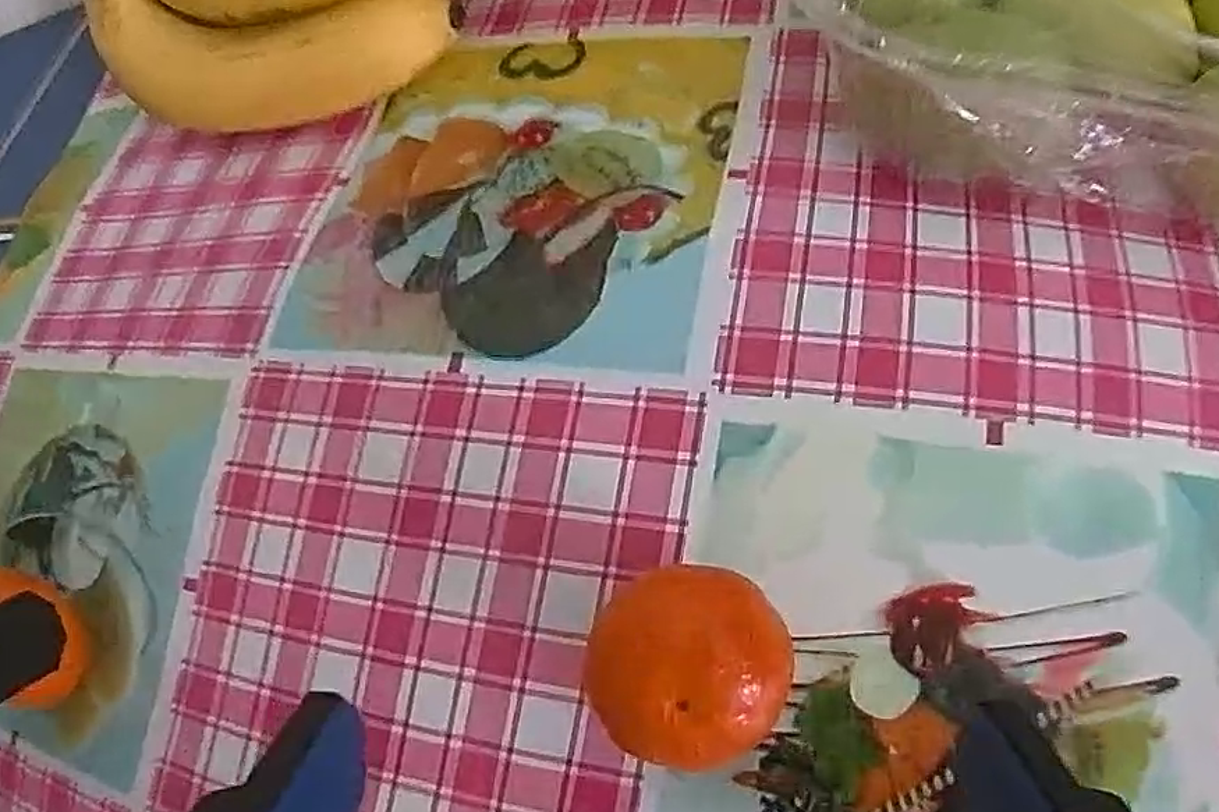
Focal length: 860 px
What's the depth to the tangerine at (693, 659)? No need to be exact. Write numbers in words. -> Five inches.
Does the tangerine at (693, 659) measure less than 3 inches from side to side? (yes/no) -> Yes.
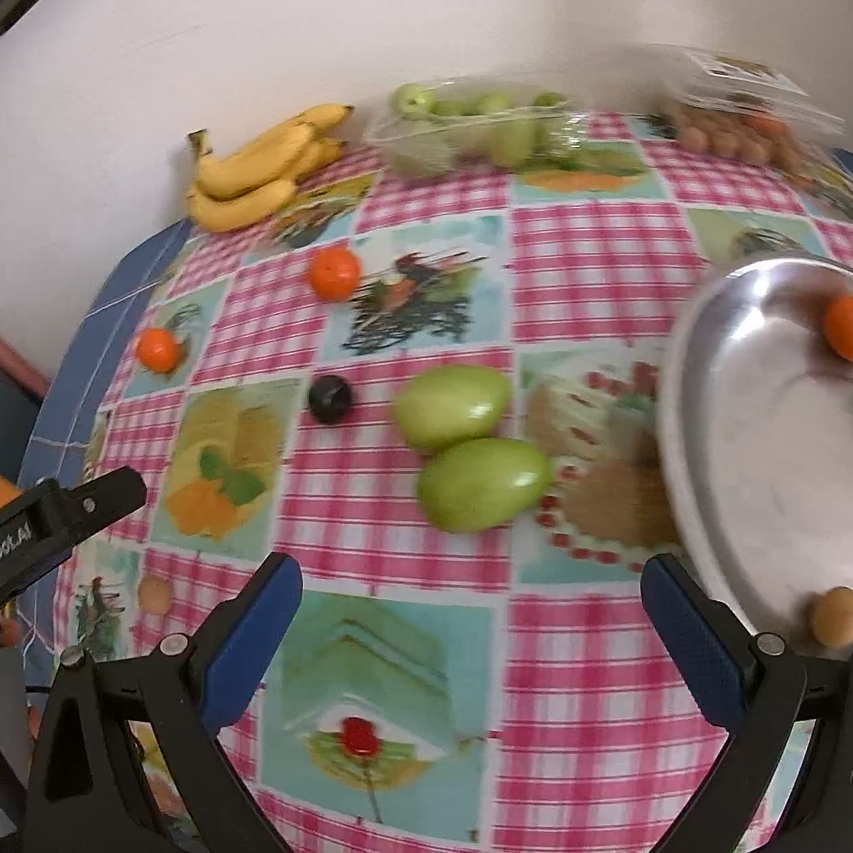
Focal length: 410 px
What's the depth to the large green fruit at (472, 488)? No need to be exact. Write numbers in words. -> Six inches.
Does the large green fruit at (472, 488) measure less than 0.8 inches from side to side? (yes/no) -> No.
